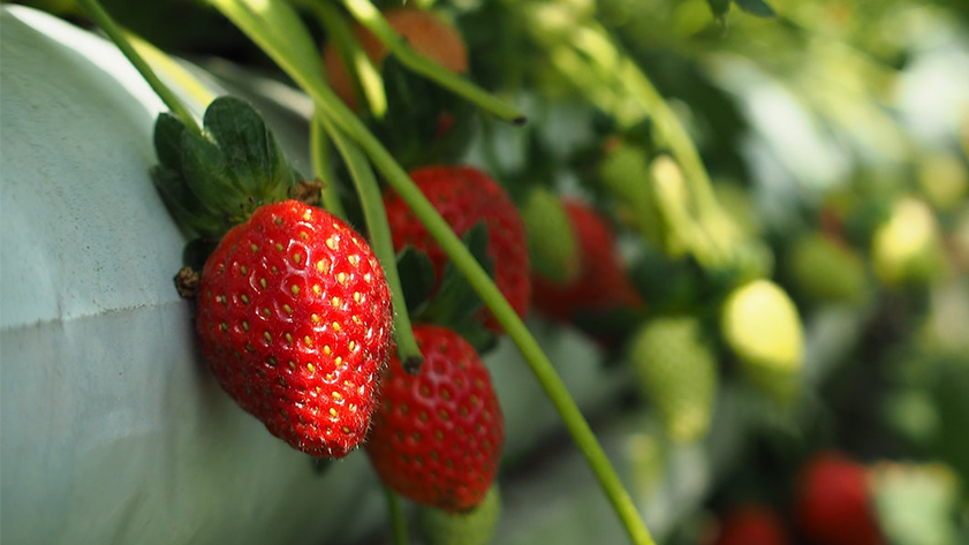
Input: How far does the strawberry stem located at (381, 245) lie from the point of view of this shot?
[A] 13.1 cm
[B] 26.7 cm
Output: [B]
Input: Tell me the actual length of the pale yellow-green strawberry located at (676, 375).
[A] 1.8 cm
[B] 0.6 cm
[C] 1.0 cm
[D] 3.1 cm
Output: [D]
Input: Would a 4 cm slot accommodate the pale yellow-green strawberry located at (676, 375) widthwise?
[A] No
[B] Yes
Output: [B]
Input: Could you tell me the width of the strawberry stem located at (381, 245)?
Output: 0.3 cm
